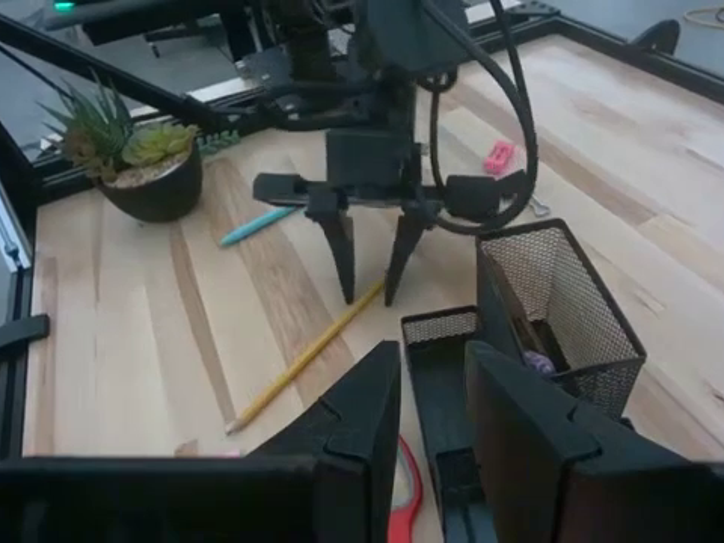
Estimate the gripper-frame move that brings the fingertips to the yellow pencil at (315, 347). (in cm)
6.4 centimeters left / 12.4 centimeters down / 22.7 centimeters forward
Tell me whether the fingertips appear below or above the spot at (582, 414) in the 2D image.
Above
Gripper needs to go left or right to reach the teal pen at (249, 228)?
Left
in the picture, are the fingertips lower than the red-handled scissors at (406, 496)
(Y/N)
N
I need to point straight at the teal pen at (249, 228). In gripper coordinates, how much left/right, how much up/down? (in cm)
14.3 centimeters left / 6.8 centimeters down
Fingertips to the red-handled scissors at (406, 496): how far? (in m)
Approx. 0.208 meters
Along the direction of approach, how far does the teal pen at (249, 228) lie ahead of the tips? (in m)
Approx. 0.358 meters
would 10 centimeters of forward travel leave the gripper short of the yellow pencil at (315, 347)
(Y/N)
Y
